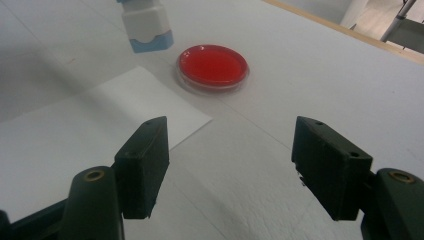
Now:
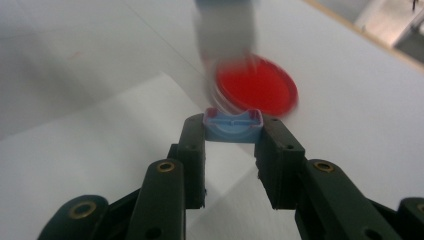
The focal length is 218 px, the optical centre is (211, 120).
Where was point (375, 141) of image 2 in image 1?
[321, 99]
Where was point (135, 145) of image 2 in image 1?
[115, 114]
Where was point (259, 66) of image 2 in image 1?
[216, 52]
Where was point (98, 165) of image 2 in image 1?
[87, 127]
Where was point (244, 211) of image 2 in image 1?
[199, 150]
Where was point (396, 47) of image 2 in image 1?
[387, 37]
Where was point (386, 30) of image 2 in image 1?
[379, 23]
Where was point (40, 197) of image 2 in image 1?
[46, 148]
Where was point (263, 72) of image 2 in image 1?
[219, 56]
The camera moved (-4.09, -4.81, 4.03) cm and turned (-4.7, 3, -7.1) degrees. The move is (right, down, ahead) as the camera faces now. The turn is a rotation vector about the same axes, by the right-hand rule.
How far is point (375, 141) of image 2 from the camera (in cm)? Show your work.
In image 1: (321, 99)
Lens distortion: small
With the camera's turn undone = (321, 99) rotated by (4.7, -3, 7.1) degrees = (311, 94)
Parallax in x = 311 - 375 = -64 px
Pixels from centre = 311 - 211 = 100 px
Depth = (focal length * move right - pixels from centre * move ahead) / parallax = (218 * (-4.09) - 100 * 4.03) / (-64) = (-891.62 - 403) / (-64) = -1294.62 / (-64) = 20.2 cm
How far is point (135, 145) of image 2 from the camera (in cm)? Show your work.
In image 1: (115, 114)
Lens distortion: small
With the camera's turn undone = (115, 114) rotated by (4.7, -3, 7.1) degrees = (103, 83)
Parallax in y = 83 - 145 = -62 px
Pixels from centre = 83 - 120 = -37 px
Depth = (focal length * move down - pixels from centre * move ahead) / parallax = (218 * (-4.81) - (-37) * 4.03) / (-62) = (-1048.58 - (-149.11)) / (-62) = -899.47 / (-62) = 14.5 cm
